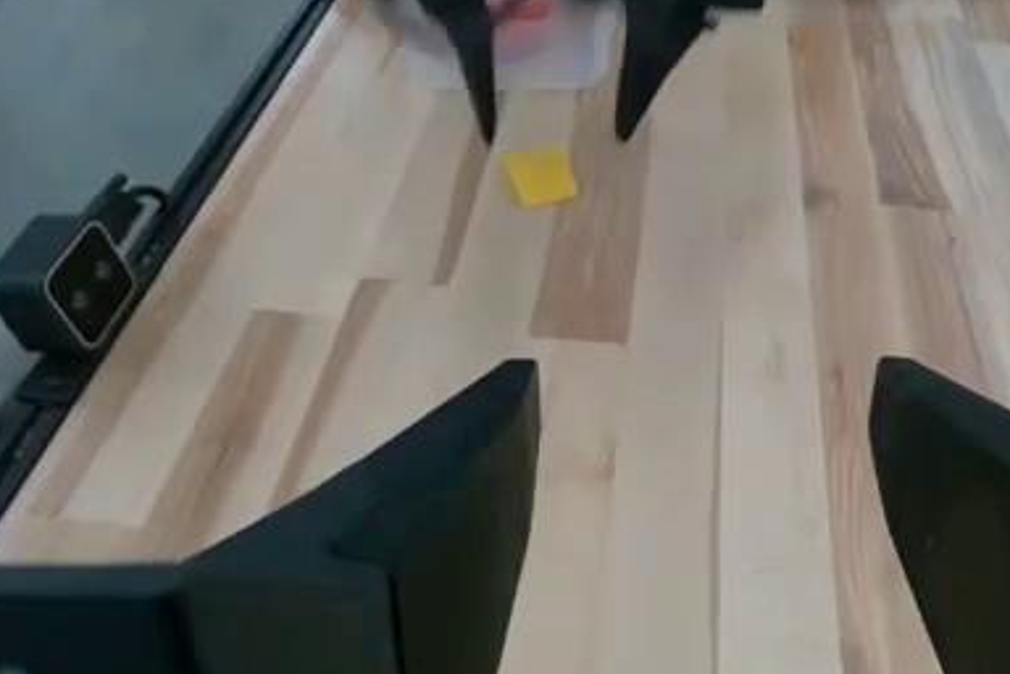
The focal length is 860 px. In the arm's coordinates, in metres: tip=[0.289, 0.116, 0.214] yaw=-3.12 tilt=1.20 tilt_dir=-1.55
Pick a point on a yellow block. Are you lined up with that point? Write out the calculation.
Yellow block: at (543, 172)
Spot straight below the gripper: below the image
Offset right in the image: about -0.057 m
Offset up in the image: about 0.314 m
Image right, in the arm's axes = (cos(yaw), sin(yaw)) = (cos(-3.12), sin(-3.12)) = (-1.000, -0.022)
Image up, in the arm's axes = (-sin(yaw), cos(yaw)) = (0.022, -1.000)
Move = offset right * image right + offset up * image up = -0.057 * (-1.000, -0.022) + 0.314 * (0.022, -1.000) = (0.064, -0.313) m
New position = tip + move = (0.289, 0.116) + (0.064, -0.313) = (0.353, -0.197) m
Length of the move = sqrt(0.064^2 + (-0.313)^2) = 0.319 m
Lined up (within 0.02 m)? 0.319 >= 0.02, so no
